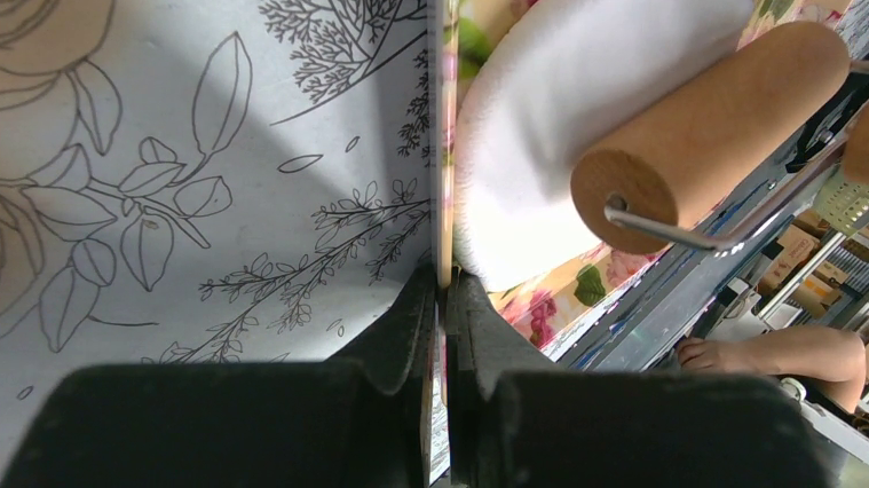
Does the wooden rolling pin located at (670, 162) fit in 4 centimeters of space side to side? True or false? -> true
